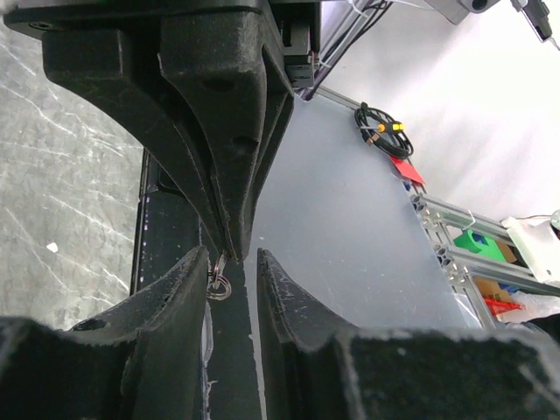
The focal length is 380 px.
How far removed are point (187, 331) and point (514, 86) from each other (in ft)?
4.466

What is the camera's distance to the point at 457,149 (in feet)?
4.480

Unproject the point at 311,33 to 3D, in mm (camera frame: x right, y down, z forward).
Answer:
(10, -59, 129)

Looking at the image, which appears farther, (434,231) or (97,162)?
(434,231)

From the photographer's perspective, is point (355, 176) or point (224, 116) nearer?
point (224, 116)

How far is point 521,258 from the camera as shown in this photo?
0.842 meters

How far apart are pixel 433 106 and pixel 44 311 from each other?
116.2 cm

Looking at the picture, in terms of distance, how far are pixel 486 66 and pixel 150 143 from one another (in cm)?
121.6

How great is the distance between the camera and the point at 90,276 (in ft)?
1.071

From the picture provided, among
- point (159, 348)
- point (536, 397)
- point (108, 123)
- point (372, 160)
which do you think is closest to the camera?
point (536, 397)

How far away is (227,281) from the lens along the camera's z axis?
39.9 cm

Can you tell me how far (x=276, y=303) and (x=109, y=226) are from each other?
1.066ft

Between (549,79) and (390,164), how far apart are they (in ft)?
2.472

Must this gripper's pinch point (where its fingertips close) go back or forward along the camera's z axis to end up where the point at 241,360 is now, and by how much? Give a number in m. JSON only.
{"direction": "forward", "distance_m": 0.206}

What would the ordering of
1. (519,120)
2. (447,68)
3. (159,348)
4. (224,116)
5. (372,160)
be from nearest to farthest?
(159,348) < (224,116) < (372,160) < (447,68) < (519,120)

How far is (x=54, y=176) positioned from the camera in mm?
367

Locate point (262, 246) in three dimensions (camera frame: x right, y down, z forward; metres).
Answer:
(-0.023, 0.044, 0.461)

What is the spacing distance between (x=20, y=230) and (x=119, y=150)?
15.4 centimetres

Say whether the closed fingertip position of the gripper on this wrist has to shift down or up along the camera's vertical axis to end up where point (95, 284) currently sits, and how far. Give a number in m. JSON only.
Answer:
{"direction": "down", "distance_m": 0.049}

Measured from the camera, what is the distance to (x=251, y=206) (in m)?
0.167

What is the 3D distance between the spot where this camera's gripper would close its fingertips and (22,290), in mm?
242

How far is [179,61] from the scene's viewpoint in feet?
0.253

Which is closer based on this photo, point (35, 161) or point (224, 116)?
point (224, 116)

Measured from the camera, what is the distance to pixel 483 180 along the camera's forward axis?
157.5cm

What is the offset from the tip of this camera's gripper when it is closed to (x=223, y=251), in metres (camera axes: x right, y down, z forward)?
(-0.006, 0.000, 0.020)

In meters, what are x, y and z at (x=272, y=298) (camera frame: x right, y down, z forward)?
(-0.002, 0.022, 0.094)

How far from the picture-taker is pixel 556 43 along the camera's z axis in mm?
518
